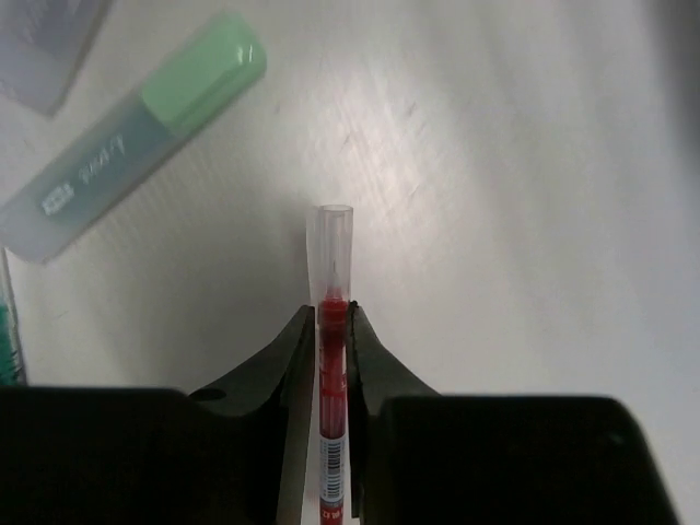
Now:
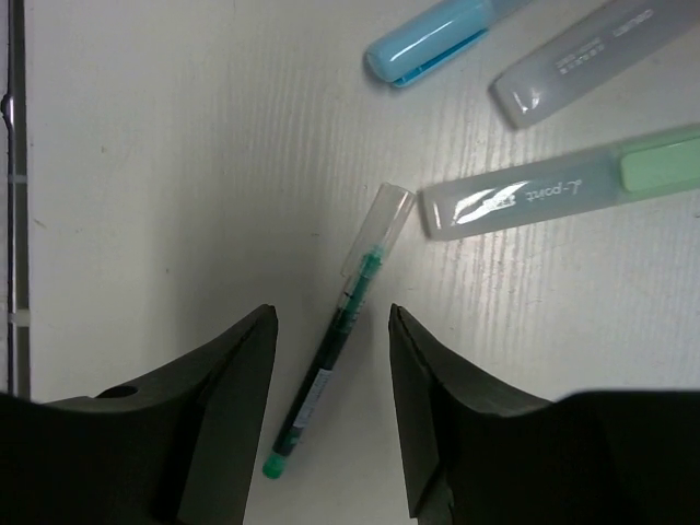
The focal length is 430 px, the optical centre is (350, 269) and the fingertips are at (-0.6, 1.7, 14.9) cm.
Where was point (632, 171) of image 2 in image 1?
[154, 104]
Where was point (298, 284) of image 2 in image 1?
out of view
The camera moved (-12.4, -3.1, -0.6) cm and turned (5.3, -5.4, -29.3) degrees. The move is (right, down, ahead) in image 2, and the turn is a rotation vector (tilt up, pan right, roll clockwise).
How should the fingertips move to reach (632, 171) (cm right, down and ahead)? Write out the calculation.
Same point in image 1: (154, 104)
Lens distortion: small
Without the rotation = (154, 104) rotated by (-5.3, 5.4, 29.3) degrees = (294, 91)
Parallax in x = 294 − 632 = -338 px
Pixels from centre = 294 − 350 = -56 px
Depth = (focal length × move right − pixels from centre × move ahead) / parallax = (430 × (-12.4) − (-56) × (-0.6)) / (-338) = (-5332 − 33.6) / (-338) = -5365.6 / (-338) = 15.9 cm
Right of the camera ≈ 10.6 cm
Down from the camera ≈ -3.7 cm
Offset = (right, down, depth) − fingertips = (10.6, -3.7, 15.9) − (-0.6, 1.7, 14.9) = (11.2, -5.4, 1.0) cm
Would the fingertips close on that exact spot? no
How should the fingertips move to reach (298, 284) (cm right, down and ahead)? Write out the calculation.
Same point in image 1: out of view, so can't triangulate
Depth by eye ≈ 18.9 cm
Right of the camera = (x − centre x) × depth / focal length = (298 − 350) × 18.9 / 430 = -2.3 cm
Down from the camera = (y − centre y) × depth / focal length = (284 − 269) × 18.9 / 430 = 0.7 cm
Offset = (right, down, depth) − fingertips = (-2.3, 0.7, 18.9) − (-0.6, 1.7, 14.9) = (-1.7, -1.0, 4.0) cm
Would the fingertips close on that exact spot? no
